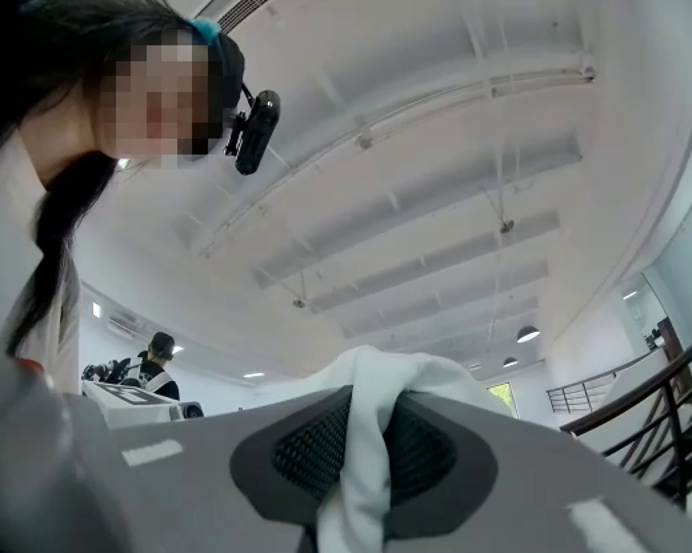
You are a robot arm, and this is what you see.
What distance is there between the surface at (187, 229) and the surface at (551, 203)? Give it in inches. 221.4 in
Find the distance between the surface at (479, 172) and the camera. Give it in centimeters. 209.4 cm
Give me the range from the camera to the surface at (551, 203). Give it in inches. 88.8 in
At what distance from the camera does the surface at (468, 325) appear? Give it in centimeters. 486.5 cm
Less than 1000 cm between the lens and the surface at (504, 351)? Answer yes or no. Yes
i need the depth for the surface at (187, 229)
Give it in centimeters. 255.4 cm
